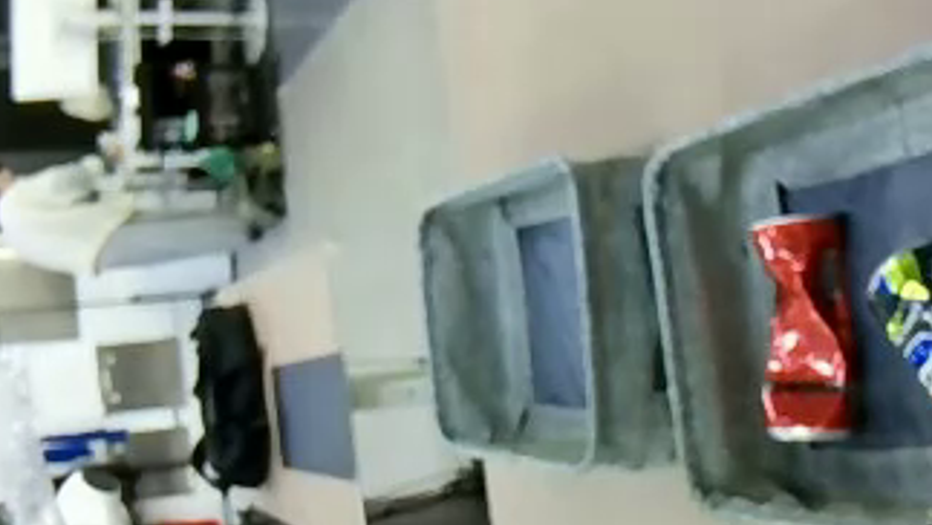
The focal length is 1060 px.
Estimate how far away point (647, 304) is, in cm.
72.4
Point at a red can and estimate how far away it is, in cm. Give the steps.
Position in the image: (800, 249)
Edge pixels: (797, 216), (813, 443)
Size in the image = sqrt((813 - 797)^2 + (443 - 216)^2) = 228 px
True size ≈ 12.6 cm
Depth = focal length * true size / size in the image = 1060 * 12.6 / 228 = 58.6 cm
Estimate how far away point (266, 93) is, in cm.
549.9
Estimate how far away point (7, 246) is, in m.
5.326
